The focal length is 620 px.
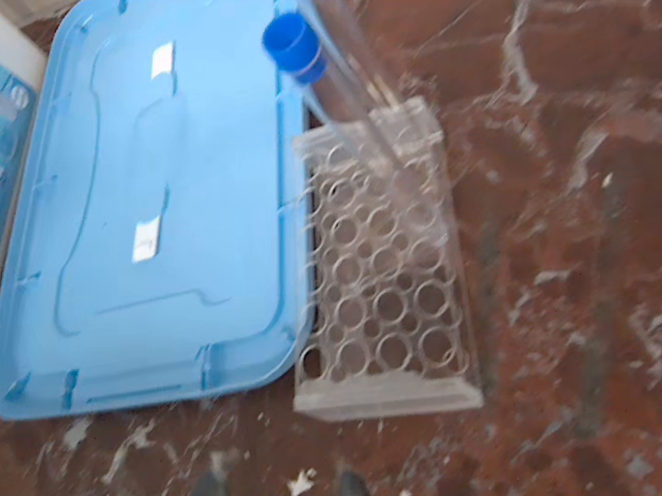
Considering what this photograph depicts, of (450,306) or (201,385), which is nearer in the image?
(450,306)

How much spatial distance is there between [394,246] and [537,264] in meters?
0.07

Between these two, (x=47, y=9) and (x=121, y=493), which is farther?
(x=47, y=9)

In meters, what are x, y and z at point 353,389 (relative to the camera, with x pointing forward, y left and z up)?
(0.280, -0.008, -0.055)

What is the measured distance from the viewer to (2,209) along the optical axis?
0.46 metres

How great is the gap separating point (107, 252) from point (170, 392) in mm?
112

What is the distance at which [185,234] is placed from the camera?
390 mm

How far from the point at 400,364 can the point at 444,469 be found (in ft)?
0.16

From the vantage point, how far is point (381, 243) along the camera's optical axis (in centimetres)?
32.9

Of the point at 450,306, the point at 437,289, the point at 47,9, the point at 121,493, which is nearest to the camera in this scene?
the point at 450,306

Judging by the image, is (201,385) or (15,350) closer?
(201,385)

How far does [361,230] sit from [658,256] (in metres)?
0.13

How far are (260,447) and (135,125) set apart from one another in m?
0.24

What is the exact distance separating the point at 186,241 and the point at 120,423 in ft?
0.35

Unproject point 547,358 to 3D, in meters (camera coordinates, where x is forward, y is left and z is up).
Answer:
(0.285, -0.090, -0.042)

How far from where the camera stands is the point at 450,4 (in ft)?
1.19

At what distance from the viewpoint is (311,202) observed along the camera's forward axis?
0.35 metres

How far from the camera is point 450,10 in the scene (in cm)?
36.1

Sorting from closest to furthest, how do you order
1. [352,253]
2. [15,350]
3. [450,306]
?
[450,306] → [352,253] → [15,350]

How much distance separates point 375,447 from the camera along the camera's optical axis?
30.6cm

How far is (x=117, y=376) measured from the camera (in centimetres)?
37.9

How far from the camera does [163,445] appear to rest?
35.7 cm

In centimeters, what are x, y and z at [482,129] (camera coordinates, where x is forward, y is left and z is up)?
(33.0, -7.8, 6.0)
